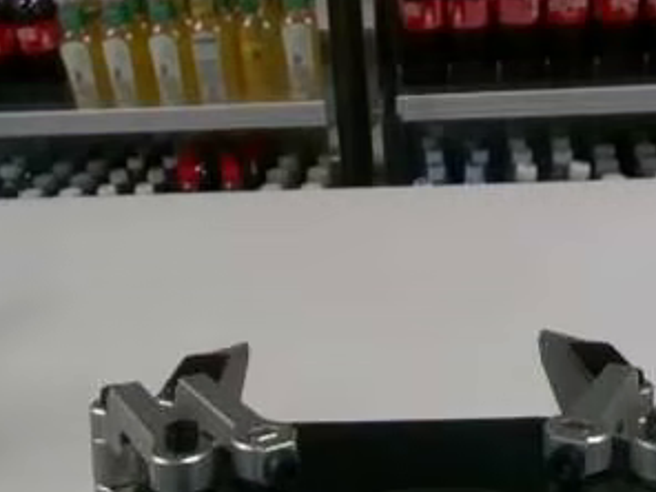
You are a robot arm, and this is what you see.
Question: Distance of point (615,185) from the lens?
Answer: Roughly 59.8 centimeters.

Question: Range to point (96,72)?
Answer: Roughly 118.8 centimeters.

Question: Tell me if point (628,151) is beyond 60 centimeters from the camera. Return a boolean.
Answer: True

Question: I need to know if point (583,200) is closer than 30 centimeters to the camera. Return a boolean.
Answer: False

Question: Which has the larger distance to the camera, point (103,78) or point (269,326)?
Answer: Point (103,78).

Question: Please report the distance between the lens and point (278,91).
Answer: Roughly 115.3 centimeters.

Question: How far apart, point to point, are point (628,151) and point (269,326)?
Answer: Roughly 95.9 centimeters.

